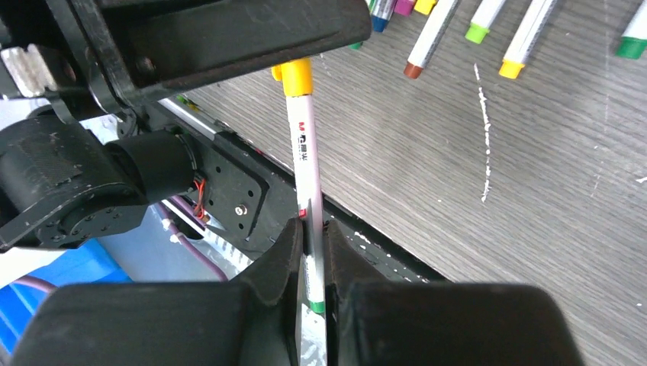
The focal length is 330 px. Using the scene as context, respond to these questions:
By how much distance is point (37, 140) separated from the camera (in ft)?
0.684

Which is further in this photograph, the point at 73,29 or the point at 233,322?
the point at 73,29

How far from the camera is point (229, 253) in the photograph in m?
0.344

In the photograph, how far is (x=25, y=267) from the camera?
0.219 m

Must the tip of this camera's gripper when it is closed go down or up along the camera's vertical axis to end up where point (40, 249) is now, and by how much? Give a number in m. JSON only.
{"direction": "down", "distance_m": 0.023}

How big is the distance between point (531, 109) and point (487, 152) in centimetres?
3.1

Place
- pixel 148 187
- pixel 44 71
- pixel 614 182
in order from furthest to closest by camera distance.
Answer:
pixel 148 187
pixel 614 182
pixel 44 71

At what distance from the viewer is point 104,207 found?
21.9 cm

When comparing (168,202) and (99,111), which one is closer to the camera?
(99,111)

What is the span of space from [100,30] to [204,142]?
22.5 centimetres

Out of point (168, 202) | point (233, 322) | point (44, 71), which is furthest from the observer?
point (168, 202)

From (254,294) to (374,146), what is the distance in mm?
196

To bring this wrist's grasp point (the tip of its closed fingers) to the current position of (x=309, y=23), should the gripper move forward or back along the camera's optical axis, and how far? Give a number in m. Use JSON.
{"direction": "back", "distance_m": 0.045}

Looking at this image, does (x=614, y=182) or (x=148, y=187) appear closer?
(x=614, y=182)

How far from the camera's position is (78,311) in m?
0.033

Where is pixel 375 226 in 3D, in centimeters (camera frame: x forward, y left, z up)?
(24.6, -4.1, -2.9)

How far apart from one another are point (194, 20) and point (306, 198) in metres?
0.070

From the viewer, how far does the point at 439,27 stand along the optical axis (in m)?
0.173

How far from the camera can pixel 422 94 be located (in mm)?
197

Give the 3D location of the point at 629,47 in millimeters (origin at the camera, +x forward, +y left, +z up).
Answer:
(140, -133, 60)

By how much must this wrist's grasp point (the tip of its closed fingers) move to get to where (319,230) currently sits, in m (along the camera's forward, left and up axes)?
(-0.024, -0.003, 0.001)

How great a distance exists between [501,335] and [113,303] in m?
0.038

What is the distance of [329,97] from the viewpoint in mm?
229

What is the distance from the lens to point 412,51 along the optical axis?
0.184 metres

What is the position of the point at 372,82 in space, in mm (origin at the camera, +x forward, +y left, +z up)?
(210, -34, 67)

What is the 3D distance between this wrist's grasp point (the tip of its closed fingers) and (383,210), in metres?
0.101

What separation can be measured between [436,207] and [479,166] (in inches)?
1.52
